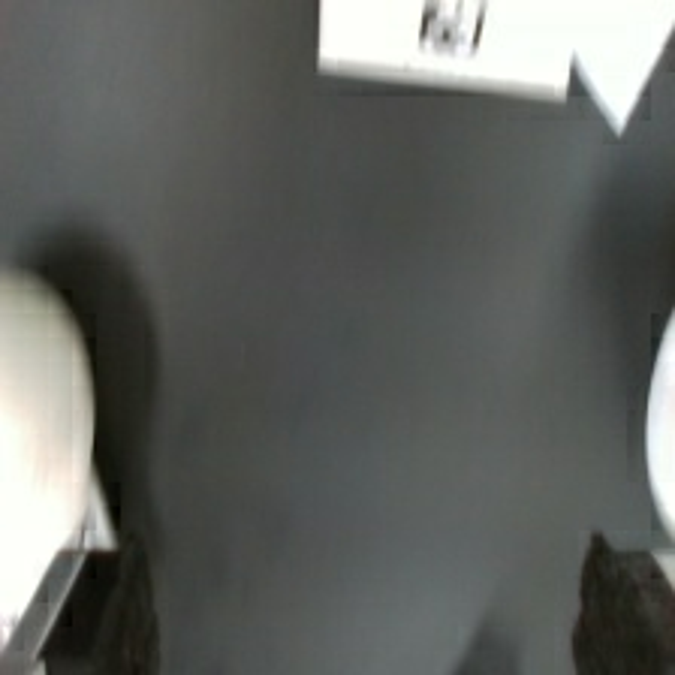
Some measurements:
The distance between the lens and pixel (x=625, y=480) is 20.7 centimeters.
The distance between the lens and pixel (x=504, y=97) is 17.5 centimeters.
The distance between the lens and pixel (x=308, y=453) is 20.6 centimeters.
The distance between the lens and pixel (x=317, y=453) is 20.6 centimeters.
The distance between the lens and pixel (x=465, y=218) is 18.5 centimeters.
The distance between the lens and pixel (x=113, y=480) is 21.0 centimeters.
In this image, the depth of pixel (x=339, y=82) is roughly 17.5 centimeters.
